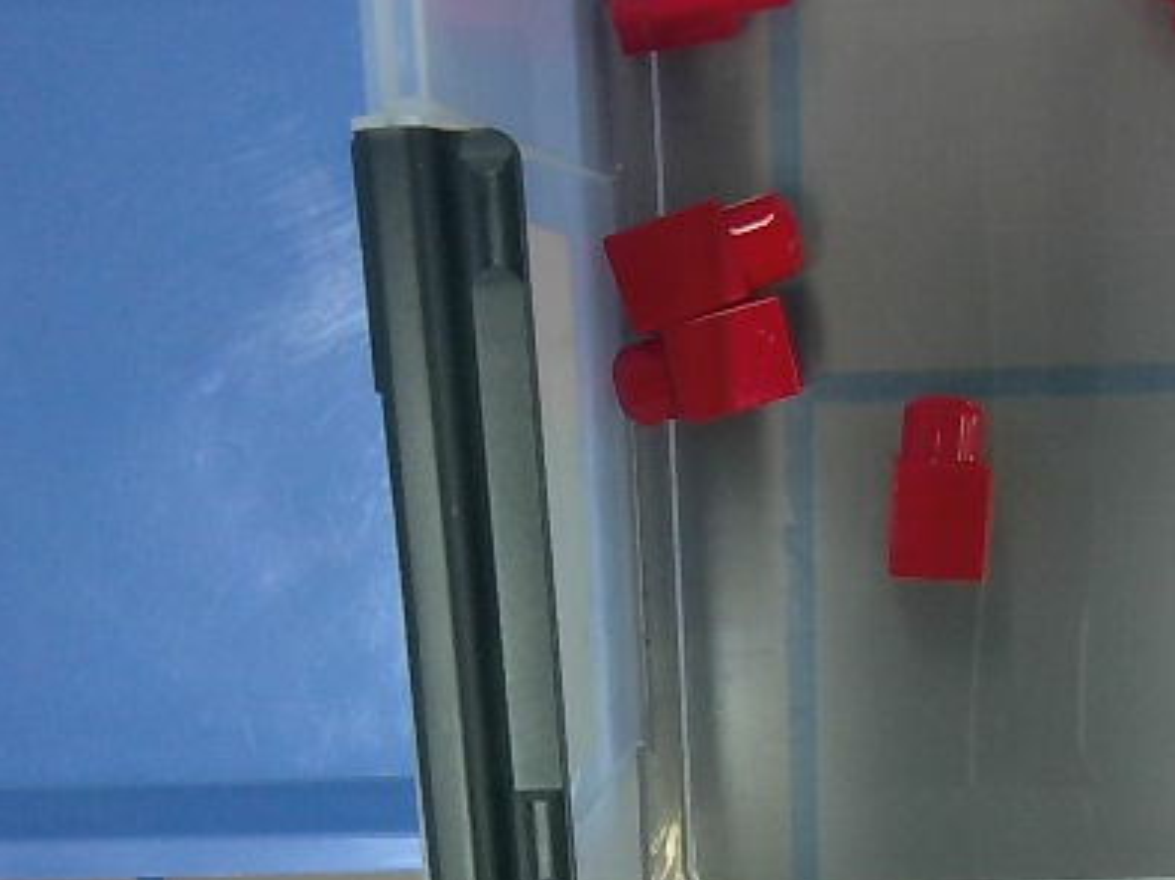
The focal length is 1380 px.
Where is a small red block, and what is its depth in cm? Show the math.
Location: (944, 480)
Opposite edges: (937, 577), (947, 399)
Span in the image = sqrt((947 - 937)**2 + (577 - 399)**2) = 178 px
Physical span ~ 5.7 cm
Distance from the camera = focal length * physical span / span in the image = 1380 * 5.7 / 178 = 44.2 cm
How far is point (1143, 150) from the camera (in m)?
0.452
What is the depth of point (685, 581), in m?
0.479
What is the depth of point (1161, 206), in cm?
45.6
